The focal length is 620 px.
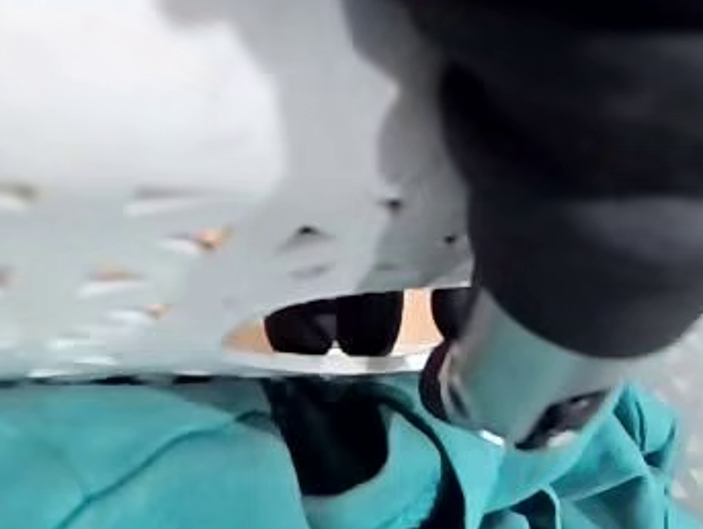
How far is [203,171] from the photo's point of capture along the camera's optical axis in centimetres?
6.1

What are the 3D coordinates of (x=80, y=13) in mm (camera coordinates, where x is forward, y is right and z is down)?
(50, -21, -20)

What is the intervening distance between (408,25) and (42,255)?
4.7 centimetres

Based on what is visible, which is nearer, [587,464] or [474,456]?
[474,456]

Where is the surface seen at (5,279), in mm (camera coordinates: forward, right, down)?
(74, -40, 2)

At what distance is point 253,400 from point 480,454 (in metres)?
0.048

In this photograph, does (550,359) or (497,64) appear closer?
(497,64)

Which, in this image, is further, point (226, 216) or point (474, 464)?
point (474, 464)

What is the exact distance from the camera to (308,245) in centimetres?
7.8

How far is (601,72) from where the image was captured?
0.048 metres

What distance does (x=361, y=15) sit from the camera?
0.187 feet

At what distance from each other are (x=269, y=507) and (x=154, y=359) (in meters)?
0.032

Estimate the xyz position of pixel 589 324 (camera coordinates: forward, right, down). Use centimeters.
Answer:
(6.9, 2.7, 0.7)

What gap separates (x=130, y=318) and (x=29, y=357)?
0.85 inches

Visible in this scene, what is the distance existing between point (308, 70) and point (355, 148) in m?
0.010

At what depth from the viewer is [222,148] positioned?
60 mm

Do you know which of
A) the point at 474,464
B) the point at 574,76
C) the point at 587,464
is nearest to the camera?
the point at 574,76

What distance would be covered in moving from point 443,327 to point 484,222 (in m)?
0.046

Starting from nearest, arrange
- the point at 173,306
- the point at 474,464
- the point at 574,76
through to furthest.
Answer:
1. the point at 574,76
2. the point at 173,306
3. the point at 474,464

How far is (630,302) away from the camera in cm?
6.4

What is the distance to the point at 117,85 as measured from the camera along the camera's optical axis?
0.054 metres

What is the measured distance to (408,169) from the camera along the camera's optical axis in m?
0.070

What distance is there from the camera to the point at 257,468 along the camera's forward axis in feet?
0.362
